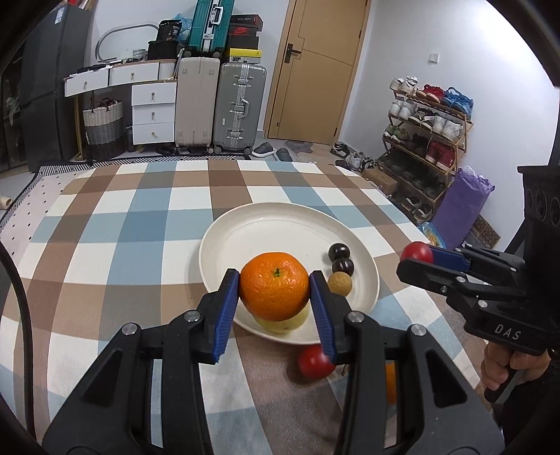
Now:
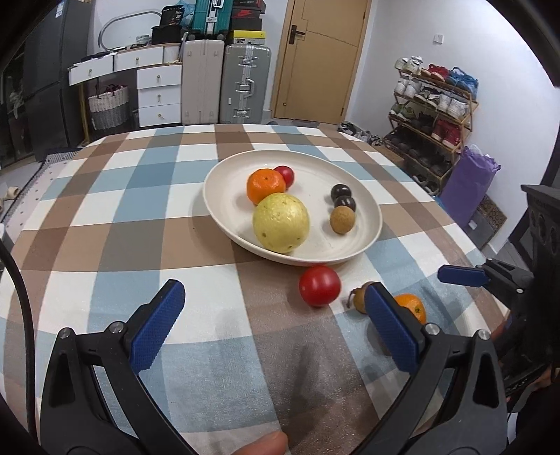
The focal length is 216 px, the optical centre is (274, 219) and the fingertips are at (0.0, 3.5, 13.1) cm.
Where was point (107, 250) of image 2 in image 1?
[104, 317]
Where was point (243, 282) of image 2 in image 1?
[243, 356]
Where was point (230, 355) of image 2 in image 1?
[235, 427]
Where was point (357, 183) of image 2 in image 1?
[354, 238]
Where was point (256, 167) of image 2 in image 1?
[253, 224]
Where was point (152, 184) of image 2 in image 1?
[144, 239]
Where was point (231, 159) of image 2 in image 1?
[227, 216]
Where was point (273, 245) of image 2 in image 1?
[271, 326]
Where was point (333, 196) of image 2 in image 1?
[331, 256]
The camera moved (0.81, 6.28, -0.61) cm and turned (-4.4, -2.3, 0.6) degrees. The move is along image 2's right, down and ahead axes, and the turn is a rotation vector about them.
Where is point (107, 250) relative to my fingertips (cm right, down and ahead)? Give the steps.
Match in image 1: (104, 317)
Lens distortion: too large to triangulate
Depth: about 18.7 cm
Right of the camera: about -18.8 cm
Down from the camera: about 3.4 cm
Offset = (right, down, depth) - fingertips = (-18.8, 3.4, 18.7) - (0.0, 3.5, 13.1) = (-18.8, -0.1, 5.6) cm
Is that point where the fingertips would close? no
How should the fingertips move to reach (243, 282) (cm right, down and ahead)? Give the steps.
Match in image 1: (243, 356)
Lens distortion: too large to triangulate
Depth: about 19.6 cm
Right of the camera: about -3.0 cm
Down from the camera: about 5.9 cm
Offset = (right, down, depth) - fingertips = (-3.0, 5.9, 19.6) - (0.0, 3.5, 13.1) = (-3.0, 2.4, 6.5) cm
Is that point where the fingertips would close? no
